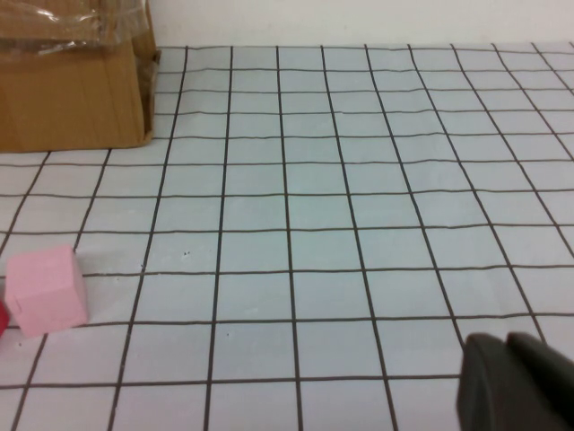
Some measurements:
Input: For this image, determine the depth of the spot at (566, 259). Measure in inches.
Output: 15.3 in
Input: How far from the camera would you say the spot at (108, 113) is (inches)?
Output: 17.0 in
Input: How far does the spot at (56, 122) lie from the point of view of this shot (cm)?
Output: 43.0 cm
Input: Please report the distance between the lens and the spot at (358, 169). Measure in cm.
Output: 45.4 cm
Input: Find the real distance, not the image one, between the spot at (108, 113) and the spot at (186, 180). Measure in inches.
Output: 3.1 in
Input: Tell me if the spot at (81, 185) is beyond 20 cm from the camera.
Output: Yes
